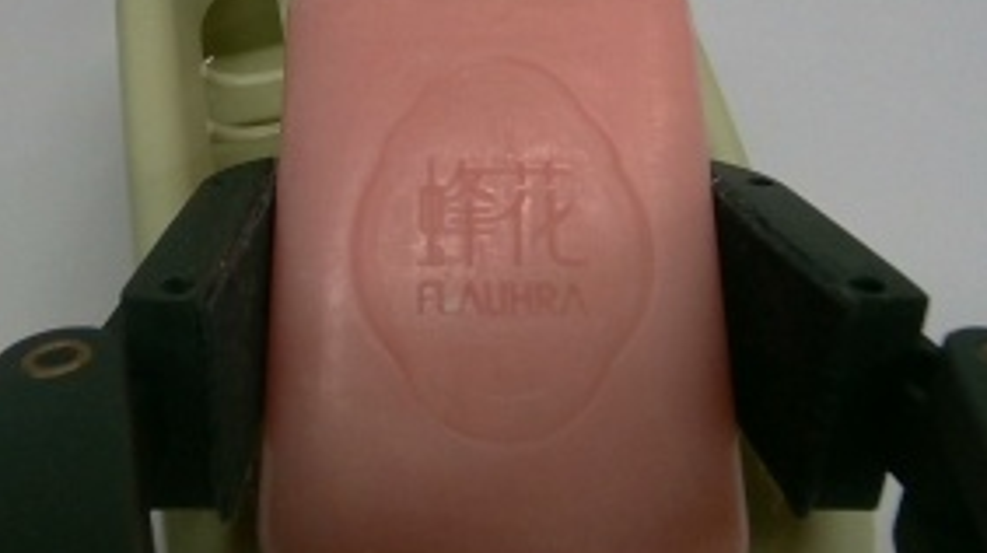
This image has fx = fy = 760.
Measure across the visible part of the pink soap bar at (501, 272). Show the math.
Physical size ≈ 4.8 cm
Edge pixels: (279, 275), (717, 271)
Size in the image = √((717 - 279)² + (275 - 271)²) = 438 px
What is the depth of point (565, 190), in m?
0.082
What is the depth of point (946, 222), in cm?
14.0
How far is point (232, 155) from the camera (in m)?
0.120
